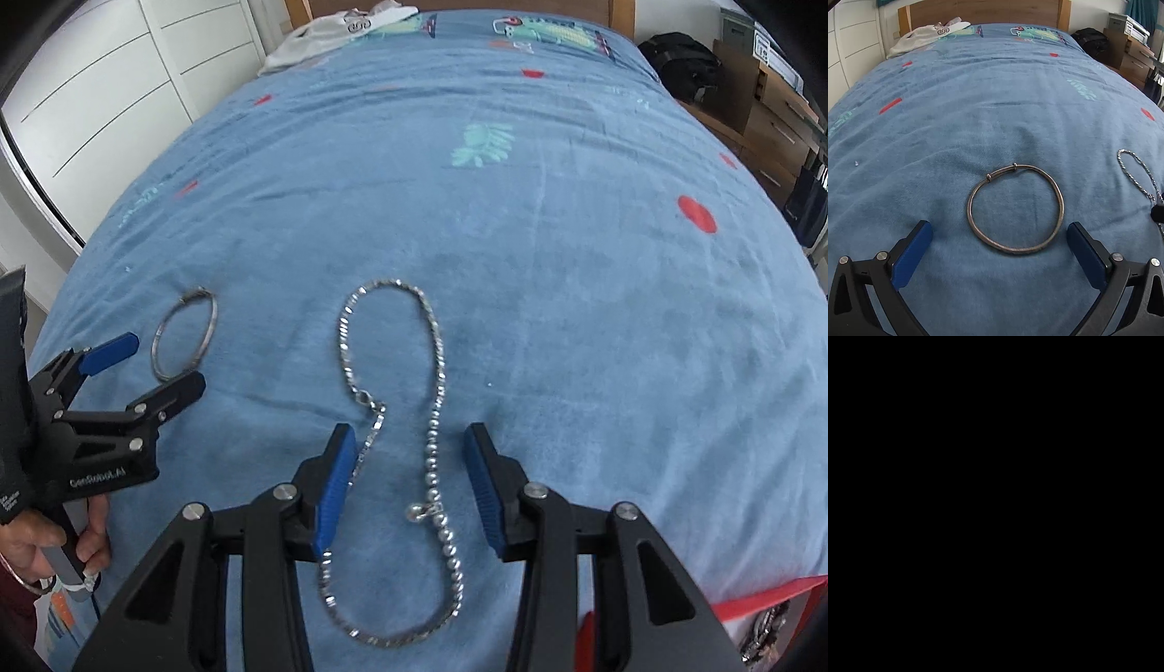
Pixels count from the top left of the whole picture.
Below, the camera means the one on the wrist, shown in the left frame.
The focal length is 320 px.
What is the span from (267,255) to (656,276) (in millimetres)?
248

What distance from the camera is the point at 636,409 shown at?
0.375 ft

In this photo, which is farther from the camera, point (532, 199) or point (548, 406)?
point (532, 199)

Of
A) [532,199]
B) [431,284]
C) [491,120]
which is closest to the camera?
[431,284]

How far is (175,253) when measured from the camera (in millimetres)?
222

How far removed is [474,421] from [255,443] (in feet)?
0.326

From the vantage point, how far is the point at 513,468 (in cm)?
8.6

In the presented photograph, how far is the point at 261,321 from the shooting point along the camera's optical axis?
16.4cm

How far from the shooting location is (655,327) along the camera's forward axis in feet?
0.427

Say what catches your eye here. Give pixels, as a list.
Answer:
- red box [766,595]
- silver chain necklace [434,413]

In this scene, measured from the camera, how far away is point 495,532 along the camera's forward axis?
70 millimetres

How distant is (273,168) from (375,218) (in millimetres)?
164

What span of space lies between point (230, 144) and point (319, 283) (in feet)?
1.232

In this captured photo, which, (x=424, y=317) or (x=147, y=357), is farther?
(x=147, y=357)

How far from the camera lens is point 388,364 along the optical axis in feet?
0.463

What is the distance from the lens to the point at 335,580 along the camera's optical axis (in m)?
0.099

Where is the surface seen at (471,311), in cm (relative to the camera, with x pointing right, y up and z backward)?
(3.0, 1.7, -14.8)

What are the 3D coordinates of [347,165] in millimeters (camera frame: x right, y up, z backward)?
(-52, 155, -233)
